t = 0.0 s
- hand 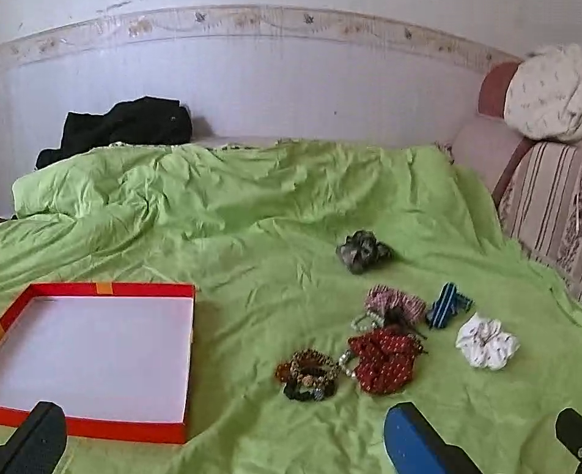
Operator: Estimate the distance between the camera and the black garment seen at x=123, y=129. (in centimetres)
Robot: 84.4 cm.
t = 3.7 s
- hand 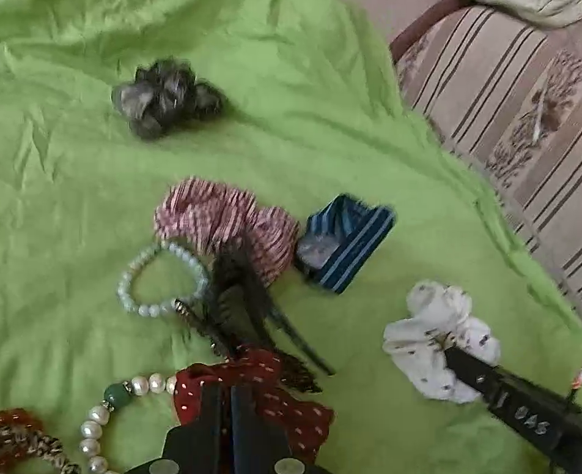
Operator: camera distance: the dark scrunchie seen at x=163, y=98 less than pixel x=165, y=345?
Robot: No.
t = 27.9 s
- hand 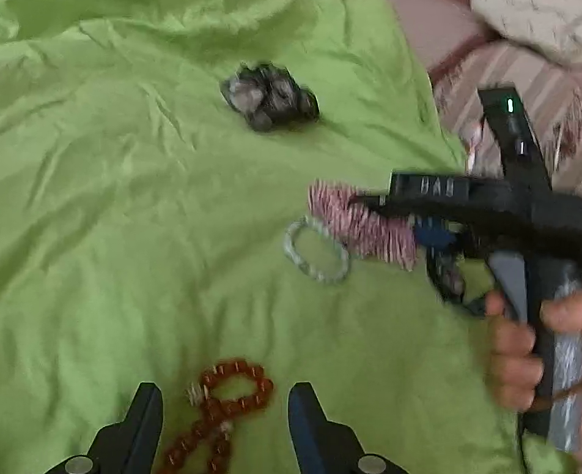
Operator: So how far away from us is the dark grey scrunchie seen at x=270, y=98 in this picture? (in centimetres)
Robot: 35.3 cm.
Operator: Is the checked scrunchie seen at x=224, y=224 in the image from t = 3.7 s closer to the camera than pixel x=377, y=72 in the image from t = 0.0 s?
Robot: Yes.
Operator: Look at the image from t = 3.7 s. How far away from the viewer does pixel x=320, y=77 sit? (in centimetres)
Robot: 41.6 cm.
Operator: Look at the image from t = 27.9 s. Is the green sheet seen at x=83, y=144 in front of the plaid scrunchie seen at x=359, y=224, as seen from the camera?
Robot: Yes.
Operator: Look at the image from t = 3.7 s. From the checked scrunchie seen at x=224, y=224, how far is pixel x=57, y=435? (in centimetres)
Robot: 15.0 cm.
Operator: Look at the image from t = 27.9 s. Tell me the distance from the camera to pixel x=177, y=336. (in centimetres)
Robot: 14.4 cm.
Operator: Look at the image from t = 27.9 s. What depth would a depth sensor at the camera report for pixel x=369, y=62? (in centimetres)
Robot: 47.0 cm.
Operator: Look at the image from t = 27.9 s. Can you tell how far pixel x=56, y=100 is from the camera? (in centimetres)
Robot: 24.2 cm.
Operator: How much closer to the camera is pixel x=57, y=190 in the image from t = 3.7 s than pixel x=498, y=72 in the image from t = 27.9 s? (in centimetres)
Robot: 35.6 cm.
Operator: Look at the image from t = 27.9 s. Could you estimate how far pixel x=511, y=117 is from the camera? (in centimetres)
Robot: 20.4 cm.
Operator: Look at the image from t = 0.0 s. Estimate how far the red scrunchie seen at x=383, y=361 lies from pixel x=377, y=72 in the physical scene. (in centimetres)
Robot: 89.3 cm.
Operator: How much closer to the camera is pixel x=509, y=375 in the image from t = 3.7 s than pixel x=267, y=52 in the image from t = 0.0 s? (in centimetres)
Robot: 80.4 cm.
